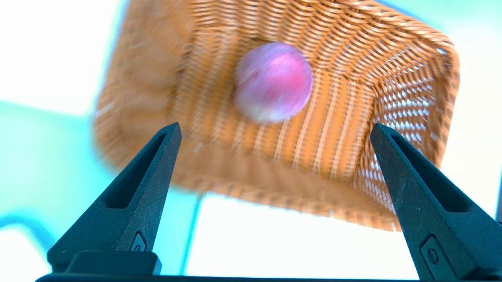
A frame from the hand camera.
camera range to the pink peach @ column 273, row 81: 21.9cm
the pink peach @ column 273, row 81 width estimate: 7.1cm
